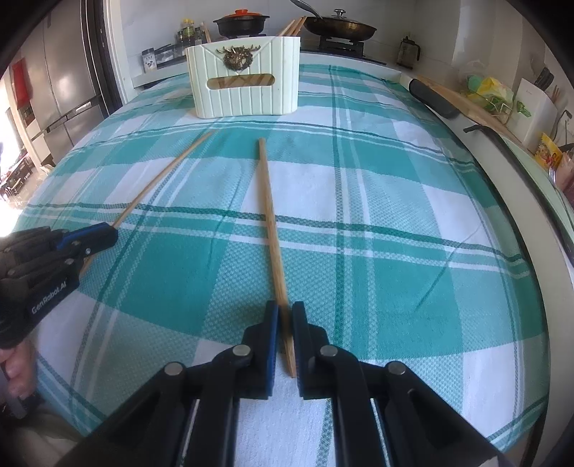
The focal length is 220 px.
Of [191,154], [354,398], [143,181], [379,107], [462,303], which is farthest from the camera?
[379,107]

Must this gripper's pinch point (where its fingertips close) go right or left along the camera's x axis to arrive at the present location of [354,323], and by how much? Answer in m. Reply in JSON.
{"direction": "right", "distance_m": 0.041}

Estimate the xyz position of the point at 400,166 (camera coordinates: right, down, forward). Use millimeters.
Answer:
(134, -95, 216)

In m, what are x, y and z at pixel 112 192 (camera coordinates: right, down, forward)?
(-0.197, -0.065, 0.191)

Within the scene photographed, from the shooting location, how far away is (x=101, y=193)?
0.631 feet

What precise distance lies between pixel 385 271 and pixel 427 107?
0.535m

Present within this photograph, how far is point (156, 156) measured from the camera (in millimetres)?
224

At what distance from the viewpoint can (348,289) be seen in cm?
13.5

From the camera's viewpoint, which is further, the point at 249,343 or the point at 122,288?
the point at 122,288

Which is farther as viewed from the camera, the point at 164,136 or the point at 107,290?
the point at 164,136

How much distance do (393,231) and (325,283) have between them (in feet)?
0.246

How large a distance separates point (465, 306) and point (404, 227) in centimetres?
8.5

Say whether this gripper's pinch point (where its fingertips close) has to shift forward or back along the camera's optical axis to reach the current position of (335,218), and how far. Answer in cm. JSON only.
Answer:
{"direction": "forward", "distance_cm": 3.9}

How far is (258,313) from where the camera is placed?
0.412ft

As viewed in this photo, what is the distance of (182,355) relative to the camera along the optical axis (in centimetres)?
10.8

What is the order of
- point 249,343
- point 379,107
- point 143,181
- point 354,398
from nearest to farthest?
1. point 354,398
2. point 249,343
3. point 143,181
4. point 379,107

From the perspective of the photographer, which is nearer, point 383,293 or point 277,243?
point 383,293

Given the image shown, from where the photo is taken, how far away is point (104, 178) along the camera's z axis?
21.0cm

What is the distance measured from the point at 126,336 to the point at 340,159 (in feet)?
0.813

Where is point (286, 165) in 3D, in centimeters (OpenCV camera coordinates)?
(0.2, -8.2, 20.7)

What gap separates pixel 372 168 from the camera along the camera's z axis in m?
0.208

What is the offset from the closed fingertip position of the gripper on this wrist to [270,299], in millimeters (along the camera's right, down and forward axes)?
(-9, -6, 2)

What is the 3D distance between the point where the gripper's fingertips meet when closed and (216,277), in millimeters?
49

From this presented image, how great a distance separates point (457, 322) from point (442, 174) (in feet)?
0.630

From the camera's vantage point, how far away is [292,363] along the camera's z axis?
109mm

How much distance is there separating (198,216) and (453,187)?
281mm

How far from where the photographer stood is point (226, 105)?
266mm
